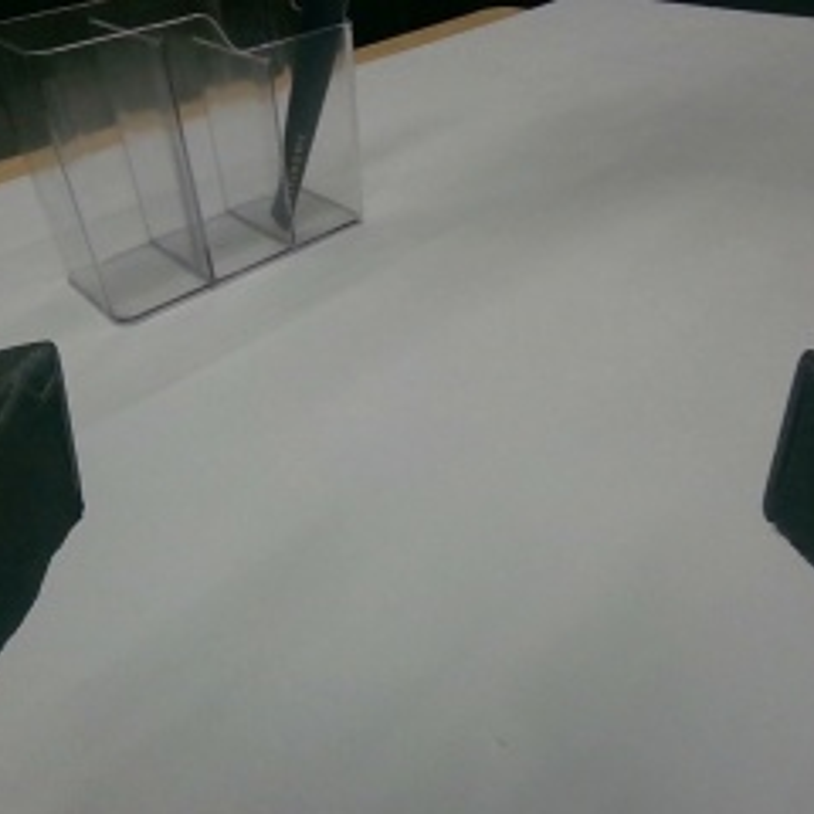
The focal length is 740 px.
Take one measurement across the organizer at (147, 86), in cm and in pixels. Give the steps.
Real span: about 13.2 cm
Edge pixels: (34, 182), (349, 67)
Apparent span = sqrt((349 - 34)^2 + (182 - 67)^2) = 335 px
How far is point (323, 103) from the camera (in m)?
0.30
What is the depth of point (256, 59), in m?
0.27
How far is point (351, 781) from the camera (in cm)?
15.0
